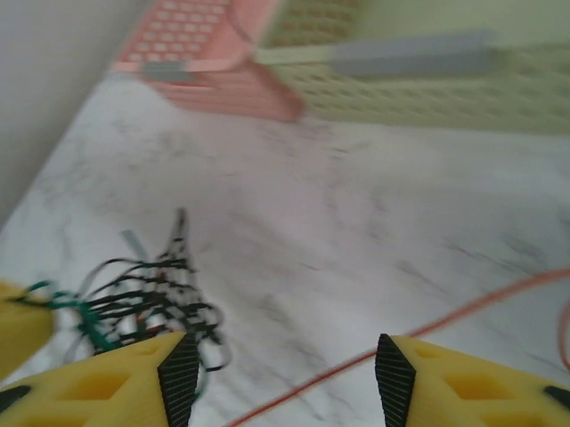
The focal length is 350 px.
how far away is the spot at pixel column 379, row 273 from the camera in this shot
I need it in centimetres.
21.2
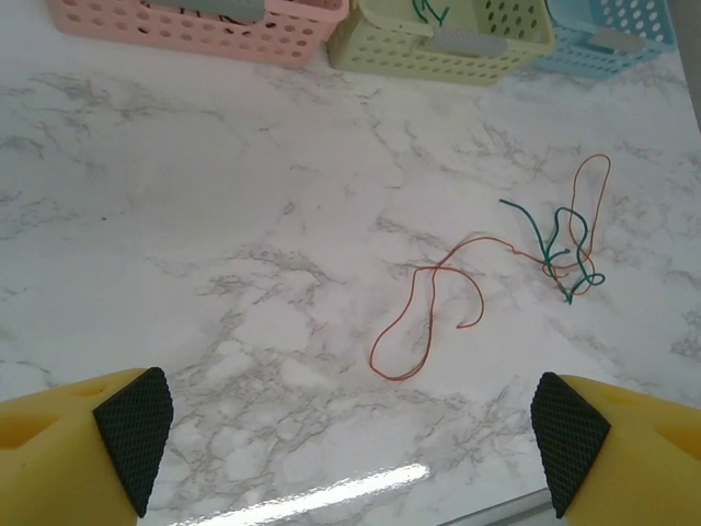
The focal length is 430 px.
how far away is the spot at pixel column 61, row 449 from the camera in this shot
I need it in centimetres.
6.3
